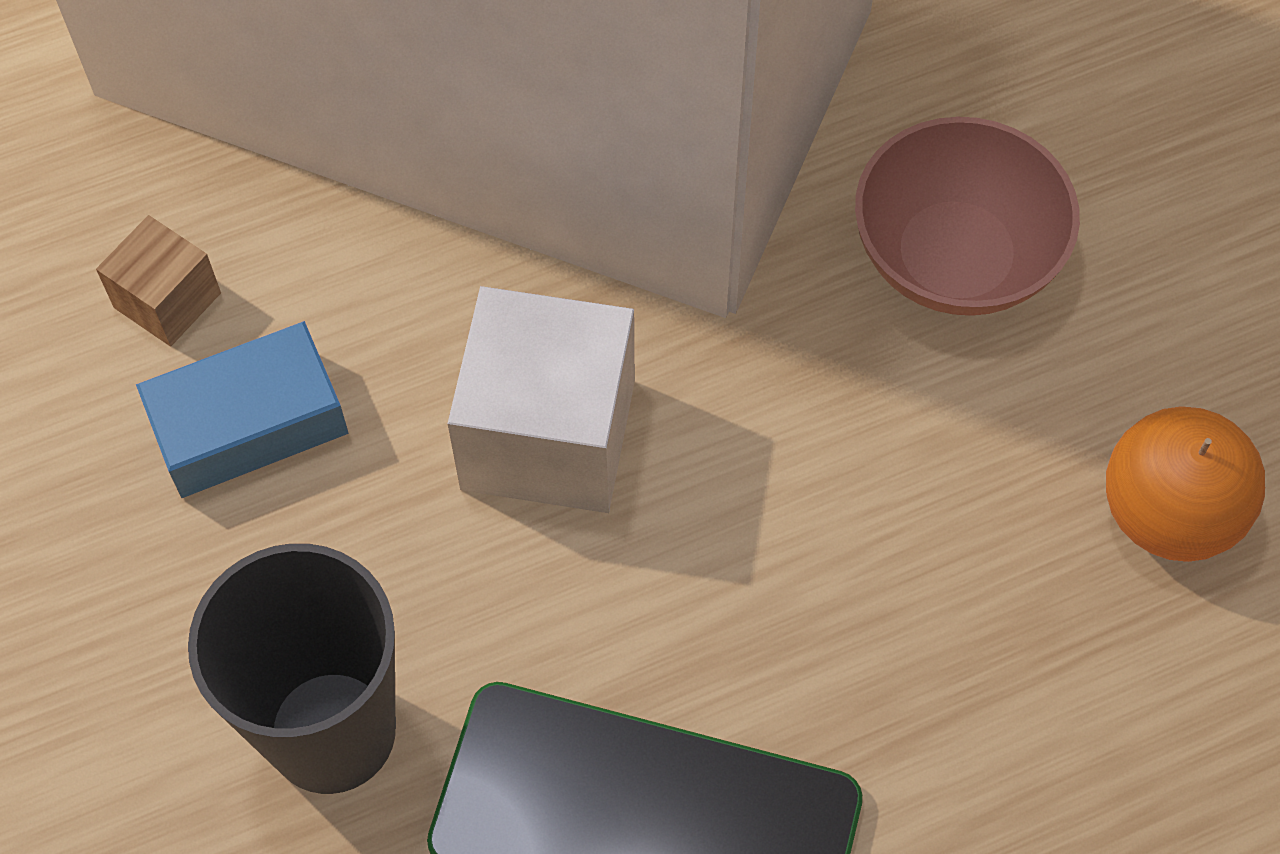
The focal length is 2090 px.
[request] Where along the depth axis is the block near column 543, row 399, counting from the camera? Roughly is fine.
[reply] about 32 inches
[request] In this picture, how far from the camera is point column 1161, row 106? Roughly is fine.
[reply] about 37 inches
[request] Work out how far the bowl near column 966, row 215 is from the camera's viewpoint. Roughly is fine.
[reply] about 36 inches
